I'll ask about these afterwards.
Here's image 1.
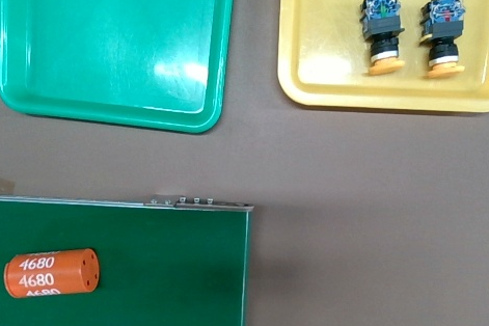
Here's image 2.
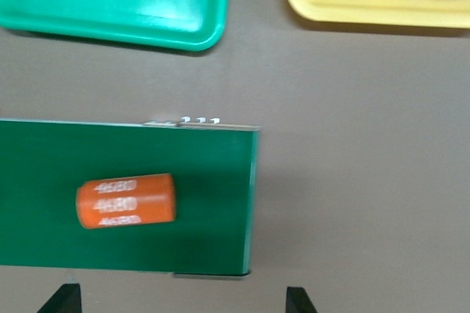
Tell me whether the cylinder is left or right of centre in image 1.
left

